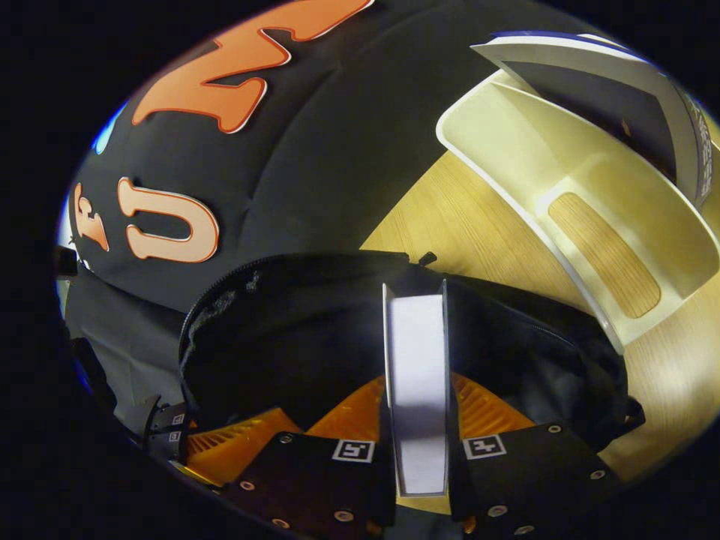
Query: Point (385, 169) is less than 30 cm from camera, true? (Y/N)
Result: N
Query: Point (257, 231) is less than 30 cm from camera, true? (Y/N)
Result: N
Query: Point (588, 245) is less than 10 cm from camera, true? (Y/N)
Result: N
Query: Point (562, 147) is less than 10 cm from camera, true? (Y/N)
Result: N
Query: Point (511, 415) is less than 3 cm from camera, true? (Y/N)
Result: N
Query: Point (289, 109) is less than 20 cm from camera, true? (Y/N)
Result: N
